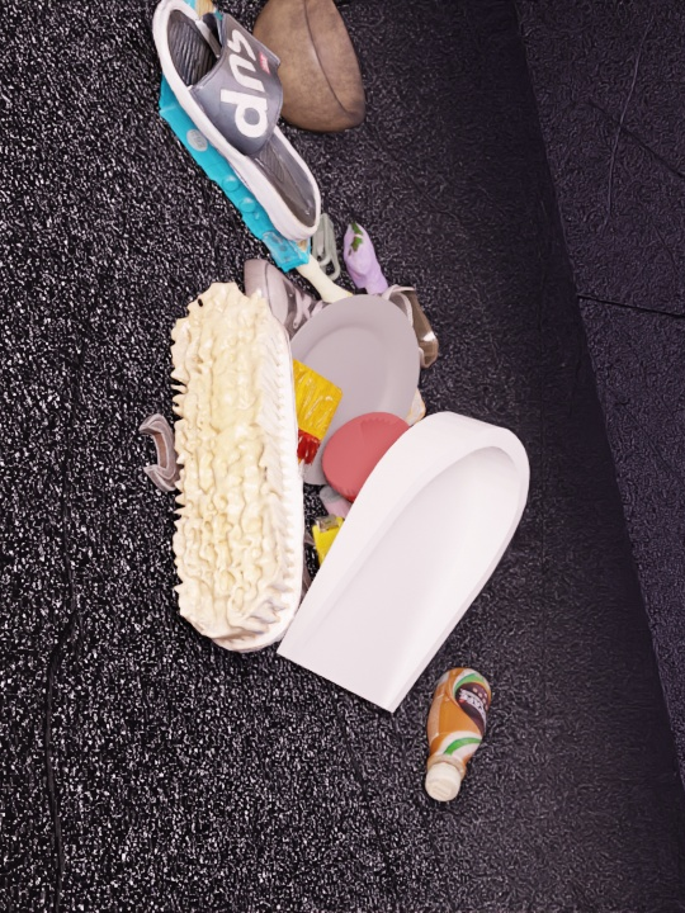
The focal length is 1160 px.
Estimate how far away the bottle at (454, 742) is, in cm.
118.5
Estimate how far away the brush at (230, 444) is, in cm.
82.1
